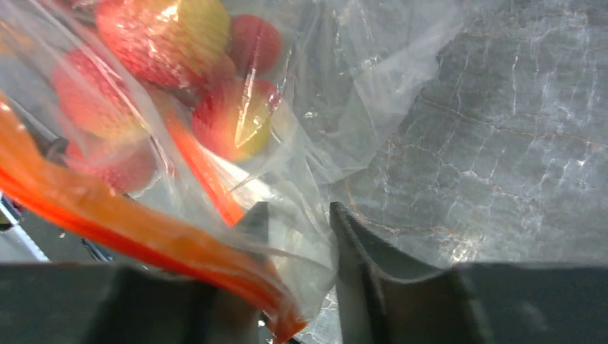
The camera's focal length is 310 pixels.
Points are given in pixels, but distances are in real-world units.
[request] What's the spatial distance between pixel 341,262 and pixel 524,243?
[reply] 13.3 cm
[request] Determine whether pixel 341,262 is positioned at a distance of less than 16 cm from the camera. True or false?
[reply] true
[request] camera to pixel 524,243 distance pls
[reply] 17.6 cm
[request] Say the depth of pixel 323,63.
[reply] 22.4 cm
